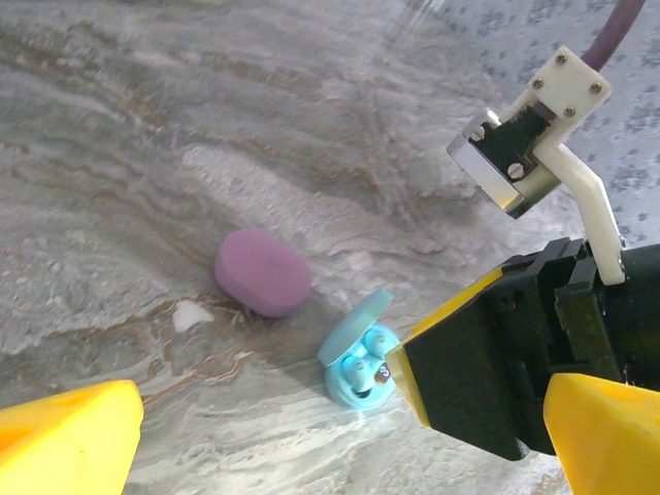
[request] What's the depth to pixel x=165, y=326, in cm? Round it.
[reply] 22 cm
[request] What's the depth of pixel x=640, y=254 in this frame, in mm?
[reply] 138 mm
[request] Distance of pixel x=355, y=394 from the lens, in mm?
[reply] 234 mm
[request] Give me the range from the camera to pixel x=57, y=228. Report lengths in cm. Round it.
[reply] 22 cm
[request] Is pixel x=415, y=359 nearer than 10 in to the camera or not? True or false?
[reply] True
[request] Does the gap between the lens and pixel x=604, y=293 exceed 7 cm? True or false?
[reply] True
